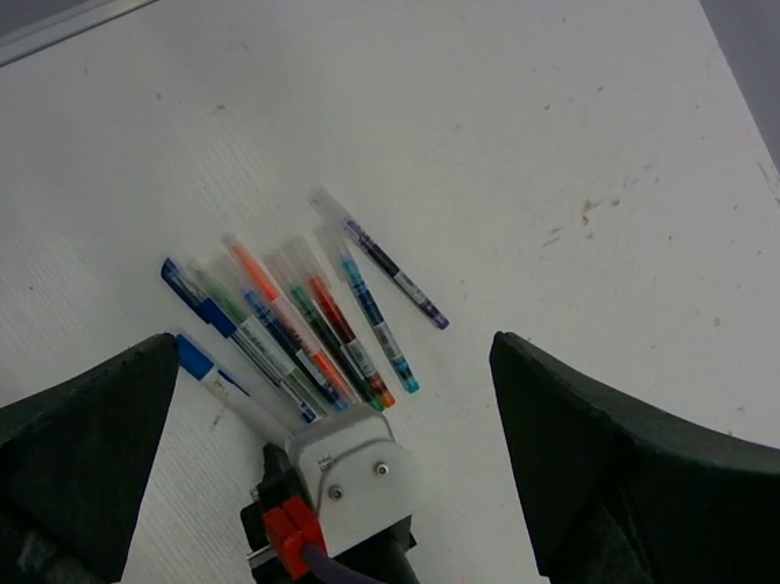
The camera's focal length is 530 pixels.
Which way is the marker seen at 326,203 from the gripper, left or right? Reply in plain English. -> Hmm, left.
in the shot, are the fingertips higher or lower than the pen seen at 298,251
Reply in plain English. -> In the shot, the fingertips appear lower than the pen seen at 298,251.
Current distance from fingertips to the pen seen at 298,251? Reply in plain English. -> My estimate: 239 millimeters.
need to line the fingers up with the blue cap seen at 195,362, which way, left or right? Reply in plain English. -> The blue cap seen at 195,362? left.
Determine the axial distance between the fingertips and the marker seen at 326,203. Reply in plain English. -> The marker seen at 326,203: 211 millimeters.
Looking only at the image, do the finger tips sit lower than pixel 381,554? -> No.
